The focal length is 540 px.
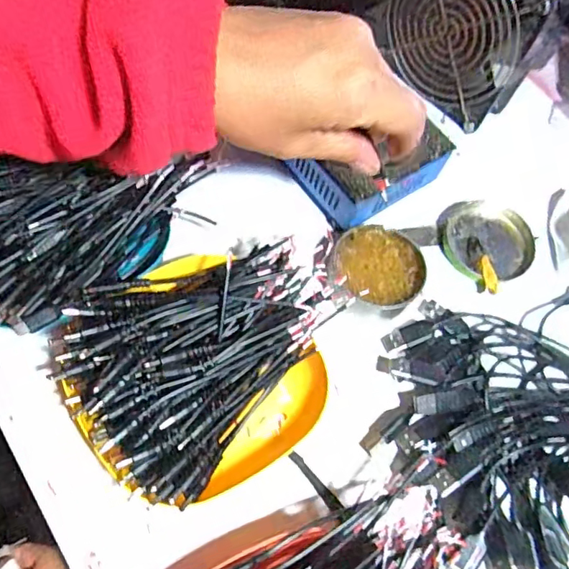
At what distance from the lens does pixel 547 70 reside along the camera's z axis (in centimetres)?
51.3

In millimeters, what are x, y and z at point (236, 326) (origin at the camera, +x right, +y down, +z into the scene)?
(-29, 25, 312)

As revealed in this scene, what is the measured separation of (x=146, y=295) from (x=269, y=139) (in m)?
0.12

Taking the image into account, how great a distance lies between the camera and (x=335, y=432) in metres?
0.34

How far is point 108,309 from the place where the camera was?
12.14 inches

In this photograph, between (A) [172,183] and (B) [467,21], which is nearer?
(A) [172,183]

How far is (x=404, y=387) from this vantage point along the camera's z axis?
355 millimetres

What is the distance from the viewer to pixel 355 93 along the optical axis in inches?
9.70

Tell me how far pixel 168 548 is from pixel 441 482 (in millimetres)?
162

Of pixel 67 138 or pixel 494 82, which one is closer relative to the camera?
pixel 67 138

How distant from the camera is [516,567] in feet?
1.00

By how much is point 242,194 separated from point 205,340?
14.5cm

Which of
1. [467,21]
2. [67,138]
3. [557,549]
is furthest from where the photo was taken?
[467,21]

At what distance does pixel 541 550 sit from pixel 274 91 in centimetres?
28.7

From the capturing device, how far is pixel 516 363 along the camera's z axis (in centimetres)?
36.6

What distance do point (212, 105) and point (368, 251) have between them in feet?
0.56

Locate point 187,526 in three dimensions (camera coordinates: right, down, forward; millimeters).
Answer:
(-56, 140, 300)

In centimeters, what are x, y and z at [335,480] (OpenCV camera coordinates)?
(3.1, 11.9, 32.1)

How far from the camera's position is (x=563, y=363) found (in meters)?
0.36

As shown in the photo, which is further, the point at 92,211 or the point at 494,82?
the point at 494,82

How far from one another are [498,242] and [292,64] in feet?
0.78

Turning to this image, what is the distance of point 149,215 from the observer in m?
0.35

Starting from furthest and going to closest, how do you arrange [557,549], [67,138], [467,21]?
[467,21]
[557,549]
[67,138]
